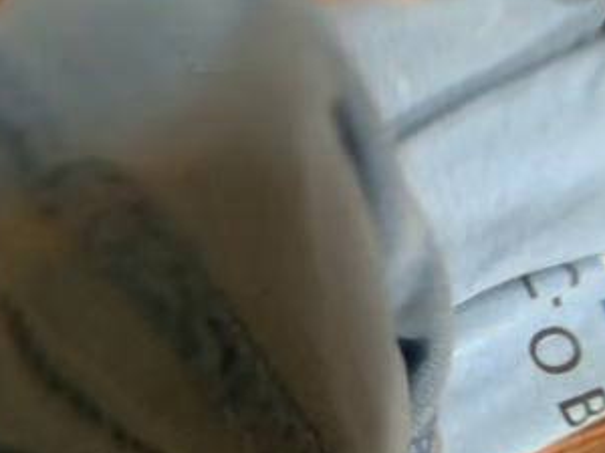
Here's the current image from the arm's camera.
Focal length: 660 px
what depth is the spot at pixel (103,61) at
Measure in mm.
162 mm.

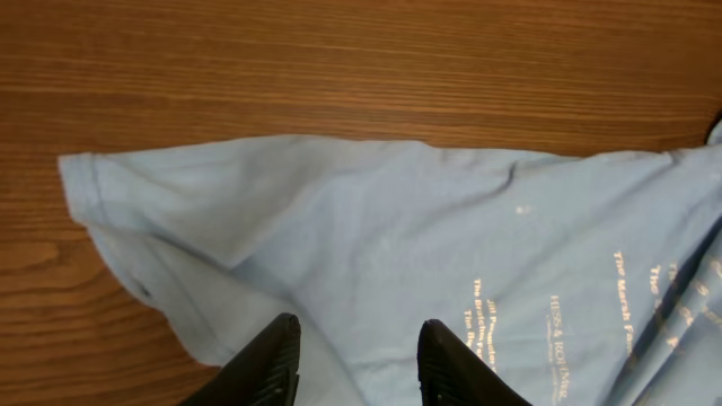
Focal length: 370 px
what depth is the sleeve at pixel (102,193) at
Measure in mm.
211 mm.

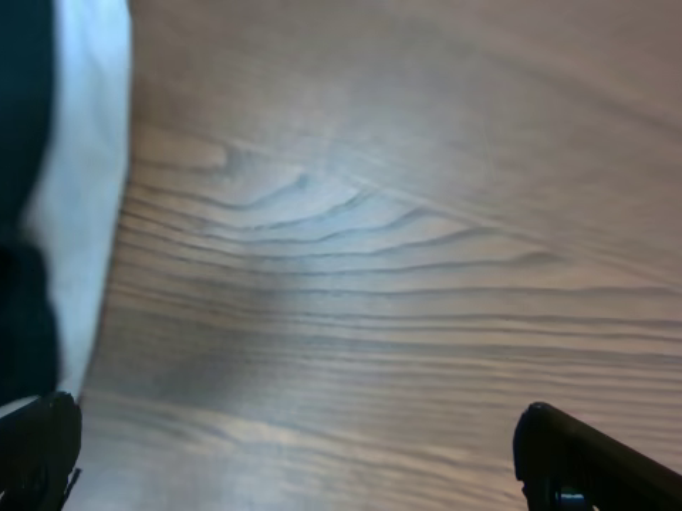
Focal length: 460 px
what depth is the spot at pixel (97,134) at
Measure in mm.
173 mm.

